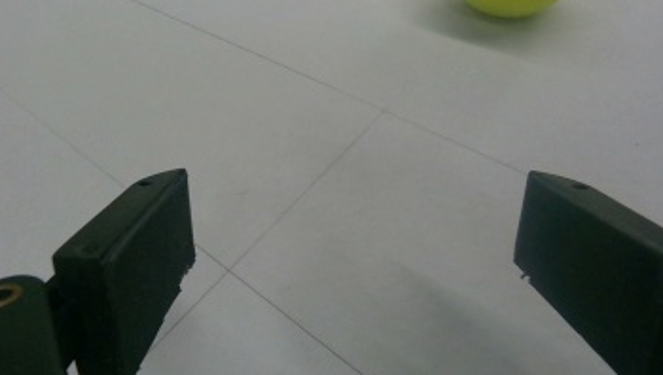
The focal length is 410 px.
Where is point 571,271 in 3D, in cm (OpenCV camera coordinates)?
(4.7, 1.6, 8.2)

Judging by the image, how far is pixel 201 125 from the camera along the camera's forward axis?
174mm

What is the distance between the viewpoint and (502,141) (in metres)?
0.165

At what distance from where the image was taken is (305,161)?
0.160 metres

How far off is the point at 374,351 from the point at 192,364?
0.051 m

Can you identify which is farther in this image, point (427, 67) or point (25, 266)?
point (427, 67)

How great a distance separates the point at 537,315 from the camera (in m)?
0.122

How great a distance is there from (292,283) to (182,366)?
0.038 metres

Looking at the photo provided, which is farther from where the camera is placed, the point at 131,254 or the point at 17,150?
the point at 17,150

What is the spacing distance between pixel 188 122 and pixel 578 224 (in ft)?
0.490

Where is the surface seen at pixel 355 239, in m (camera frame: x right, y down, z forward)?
(0.008, 0.017, 0.139)

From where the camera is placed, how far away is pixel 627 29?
0.213 metres

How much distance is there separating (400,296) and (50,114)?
0.172 meters

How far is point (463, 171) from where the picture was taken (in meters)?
0.156

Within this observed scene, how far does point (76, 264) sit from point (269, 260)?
7.6 cm

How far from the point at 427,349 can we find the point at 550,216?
0.052 m

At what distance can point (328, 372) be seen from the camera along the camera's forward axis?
11.3 centimetres

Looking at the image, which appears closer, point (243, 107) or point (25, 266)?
point (25, 266)

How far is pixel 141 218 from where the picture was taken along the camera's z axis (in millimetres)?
74

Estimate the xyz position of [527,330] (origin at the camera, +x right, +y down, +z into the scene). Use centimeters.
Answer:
(5.5, 4.0, 12.0)

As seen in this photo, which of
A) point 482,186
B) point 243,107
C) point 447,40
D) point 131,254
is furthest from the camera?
point 447,40

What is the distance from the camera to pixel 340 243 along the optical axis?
0.138 m

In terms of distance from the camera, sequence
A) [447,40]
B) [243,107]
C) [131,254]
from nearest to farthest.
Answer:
[131,254] < [243,107] < [447,40]
